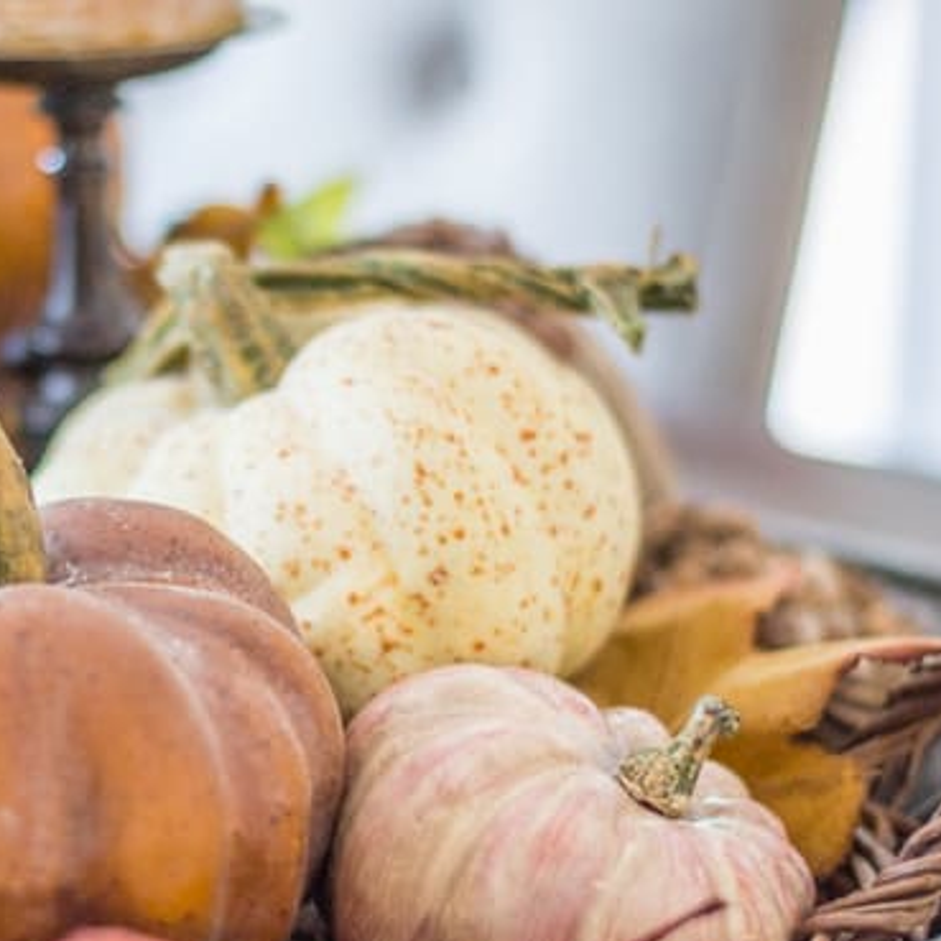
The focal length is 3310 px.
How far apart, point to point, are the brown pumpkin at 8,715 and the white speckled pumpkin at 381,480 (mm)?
My estimate is 173 millimetres.
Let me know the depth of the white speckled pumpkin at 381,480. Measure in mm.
The white speckled pumpkin at 381,480 sits about 792 millimetres away.
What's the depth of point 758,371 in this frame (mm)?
Looks like 1325 millimetres.
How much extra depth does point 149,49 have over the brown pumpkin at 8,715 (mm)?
Point 149,49 sits 298 millimetres further back.
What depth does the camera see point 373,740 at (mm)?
It's about 721 millimetres away.
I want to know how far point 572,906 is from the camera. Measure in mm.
Maybe 679 millimetres.
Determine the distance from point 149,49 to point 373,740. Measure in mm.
Roughly 296 millimetres in a straight line.
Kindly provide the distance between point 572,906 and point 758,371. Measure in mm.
Straight line: 680 millimetres.
